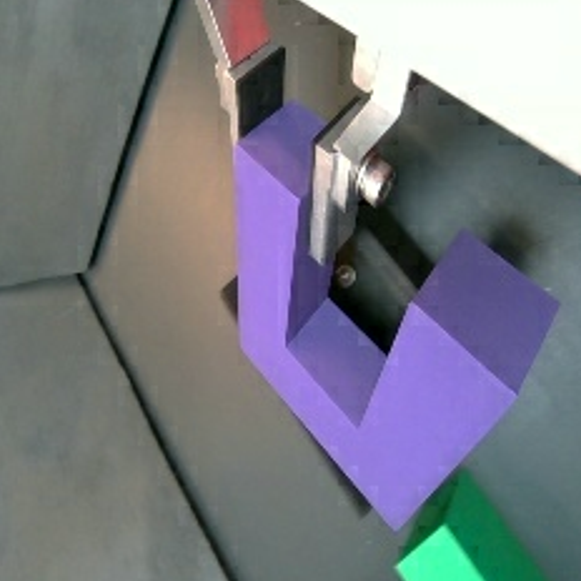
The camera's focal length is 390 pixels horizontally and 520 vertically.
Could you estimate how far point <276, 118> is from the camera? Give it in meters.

0.142 meters

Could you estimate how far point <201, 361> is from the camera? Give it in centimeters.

29.8 centimeters

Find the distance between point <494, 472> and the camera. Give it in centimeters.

19.6 centimeters

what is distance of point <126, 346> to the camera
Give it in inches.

13.8 inches

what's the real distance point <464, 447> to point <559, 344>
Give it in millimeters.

91 millimeters

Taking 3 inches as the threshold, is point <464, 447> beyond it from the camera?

yes

